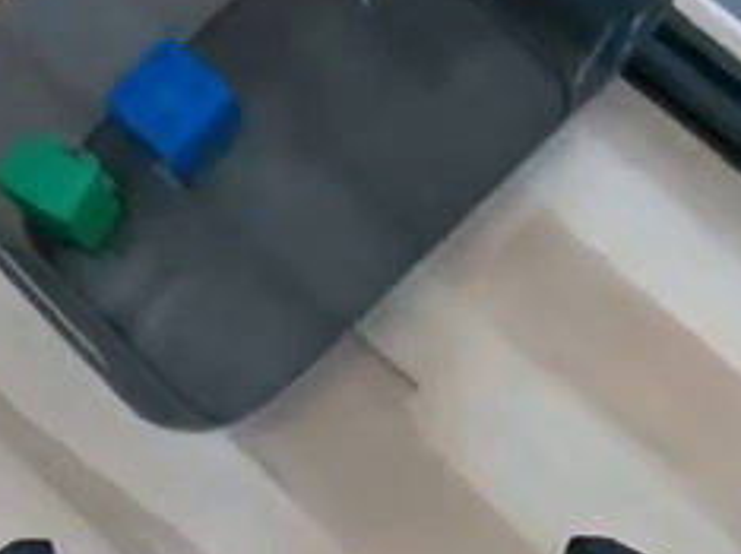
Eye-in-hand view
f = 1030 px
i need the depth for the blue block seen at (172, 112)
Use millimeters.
The camera is 345 millimeters from the blue block seen at (172, 112).
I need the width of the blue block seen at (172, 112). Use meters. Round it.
I'd say 0.04 meters.
